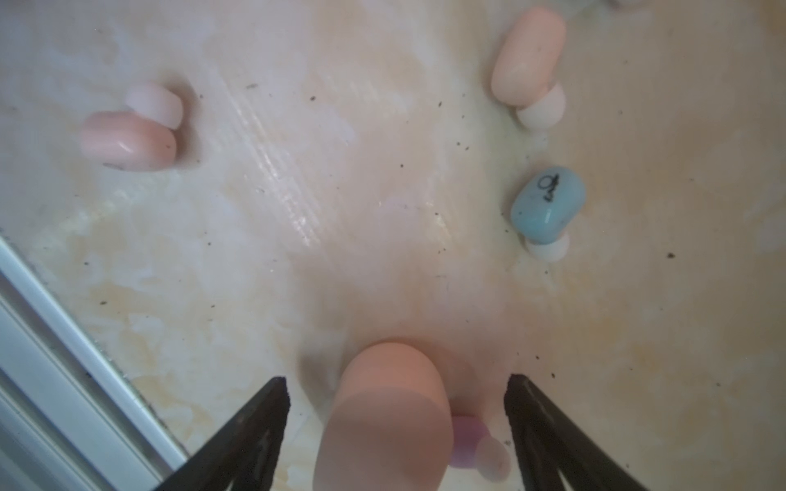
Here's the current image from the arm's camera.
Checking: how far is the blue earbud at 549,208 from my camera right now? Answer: 8cm
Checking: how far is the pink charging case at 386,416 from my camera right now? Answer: 8cm
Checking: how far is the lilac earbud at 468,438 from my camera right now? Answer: 11cm
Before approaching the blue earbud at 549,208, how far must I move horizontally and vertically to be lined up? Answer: 4cm to the right; 6cm up
